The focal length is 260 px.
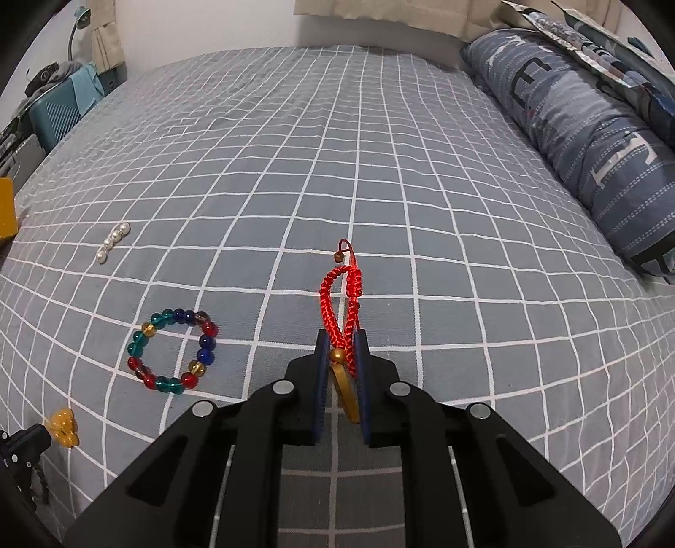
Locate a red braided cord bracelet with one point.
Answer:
(333, 295)

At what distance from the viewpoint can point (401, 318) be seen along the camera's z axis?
6.47 inches

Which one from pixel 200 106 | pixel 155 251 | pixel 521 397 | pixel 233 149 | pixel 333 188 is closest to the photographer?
pixel 521 397

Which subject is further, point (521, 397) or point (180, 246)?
point (180, 246)

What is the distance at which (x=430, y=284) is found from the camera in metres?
0.183

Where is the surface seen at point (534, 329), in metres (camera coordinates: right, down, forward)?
(0.150, 0.044, 0.163)

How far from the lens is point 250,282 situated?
0.171 meters

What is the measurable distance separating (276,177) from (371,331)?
190mm

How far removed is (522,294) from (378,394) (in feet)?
0.594

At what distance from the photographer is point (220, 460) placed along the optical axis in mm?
52

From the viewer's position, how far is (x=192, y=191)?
233 millimetres

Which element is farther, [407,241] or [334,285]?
[407,241]

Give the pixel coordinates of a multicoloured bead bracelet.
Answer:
(173,352)

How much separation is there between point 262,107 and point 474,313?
47.4 cm

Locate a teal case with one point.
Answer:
[59, 111]

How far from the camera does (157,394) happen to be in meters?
0.115

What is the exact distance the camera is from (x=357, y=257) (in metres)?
0.194

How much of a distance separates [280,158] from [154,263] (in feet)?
0.613

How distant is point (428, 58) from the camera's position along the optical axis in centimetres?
65.3

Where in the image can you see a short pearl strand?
[111, 241]

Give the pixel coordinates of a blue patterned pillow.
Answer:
(591,138)

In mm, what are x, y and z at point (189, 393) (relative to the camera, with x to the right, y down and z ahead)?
(-91, 70, 120)
